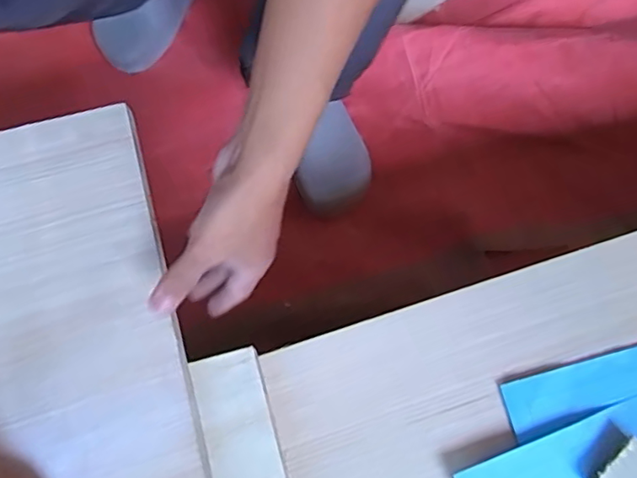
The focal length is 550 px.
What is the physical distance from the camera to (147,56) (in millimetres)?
822

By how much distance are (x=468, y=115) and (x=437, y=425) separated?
17.95 inches

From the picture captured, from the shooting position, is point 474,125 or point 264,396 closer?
point 264,396

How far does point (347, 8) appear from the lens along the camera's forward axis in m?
0.303

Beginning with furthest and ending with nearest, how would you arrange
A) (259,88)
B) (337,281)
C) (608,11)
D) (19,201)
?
(608,11)
(337,281)
(19,201)
(259,88)

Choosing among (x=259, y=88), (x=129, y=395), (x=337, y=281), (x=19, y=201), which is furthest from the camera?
(x=337, y=281)

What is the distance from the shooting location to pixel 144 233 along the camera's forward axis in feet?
1.485

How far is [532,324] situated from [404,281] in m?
0.240

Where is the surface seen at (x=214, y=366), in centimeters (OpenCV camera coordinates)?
(-7.7, 9.7, 43.2)

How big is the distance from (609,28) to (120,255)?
0.718 metres

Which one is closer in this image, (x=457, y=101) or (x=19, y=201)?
(x=19, y=201)

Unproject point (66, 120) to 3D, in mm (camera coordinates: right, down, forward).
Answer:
(-206, -98, 488)

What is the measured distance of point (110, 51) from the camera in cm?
81.1

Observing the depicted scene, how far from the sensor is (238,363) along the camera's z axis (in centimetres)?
43.5

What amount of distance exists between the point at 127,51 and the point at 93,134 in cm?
37.8

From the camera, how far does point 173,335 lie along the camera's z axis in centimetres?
42.3

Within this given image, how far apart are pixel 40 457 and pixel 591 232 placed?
2.056ft

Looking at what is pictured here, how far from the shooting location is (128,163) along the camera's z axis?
472mm

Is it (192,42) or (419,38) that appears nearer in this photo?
(419,38)

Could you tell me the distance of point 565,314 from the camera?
1.456 ft

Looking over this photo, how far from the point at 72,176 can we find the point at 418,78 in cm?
46.6

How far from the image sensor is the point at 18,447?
40.0cm

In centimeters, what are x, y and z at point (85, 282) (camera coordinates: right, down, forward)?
(-17.4, 3.3, 44.3)
